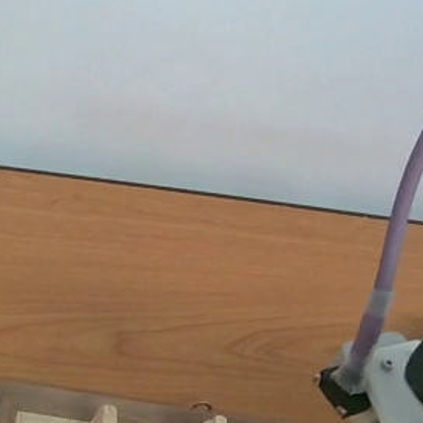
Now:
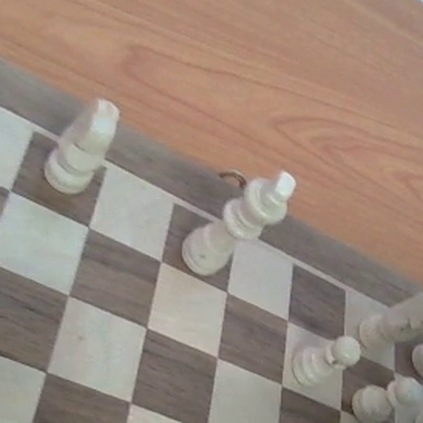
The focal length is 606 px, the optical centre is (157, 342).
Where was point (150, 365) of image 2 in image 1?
out of view
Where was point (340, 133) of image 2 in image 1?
[276, 336]
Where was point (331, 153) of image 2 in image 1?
[272, 354]
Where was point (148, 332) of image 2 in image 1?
out of view
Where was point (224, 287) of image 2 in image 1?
out of view
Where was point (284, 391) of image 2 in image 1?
out of view
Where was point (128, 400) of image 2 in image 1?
out of view
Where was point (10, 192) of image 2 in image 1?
out of view
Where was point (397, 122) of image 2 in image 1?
[318, 311]
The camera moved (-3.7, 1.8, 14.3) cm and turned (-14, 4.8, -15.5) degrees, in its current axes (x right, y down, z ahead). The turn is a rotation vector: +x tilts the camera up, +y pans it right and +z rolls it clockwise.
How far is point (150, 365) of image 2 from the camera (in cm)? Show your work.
Same point in image 1: out of view, so can't triangulate
Depth ≈ 21.4 cm
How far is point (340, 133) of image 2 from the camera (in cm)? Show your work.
Same point in image 1: (276, 336)
Lens distortion: small
Corrected for the turn = (276, 336) rotated by (14, -4.8, 15.5) degrees = (244, 214)
Disparity in x = 244 - 340 = -96 px
Pixels from centre = 244 - 157 = 87 px
Depth = (focal length * move right - pixels from centre * move ahead) / disparity = (606 * (-3.7) - 87 * 14.3) / (-96) = (-2242.2 - 1244.1) / (-96) = -3486.3 / (-96) = 36.3 cm
